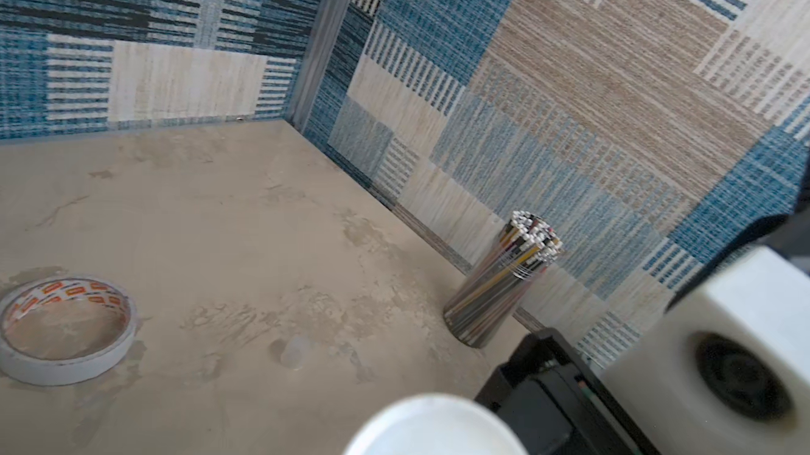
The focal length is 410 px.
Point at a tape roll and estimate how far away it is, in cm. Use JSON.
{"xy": [33, 371], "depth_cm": 30.7}
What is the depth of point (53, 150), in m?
0.482
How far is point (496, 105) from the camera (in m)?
0.698
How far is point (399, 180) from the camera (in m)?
0.825
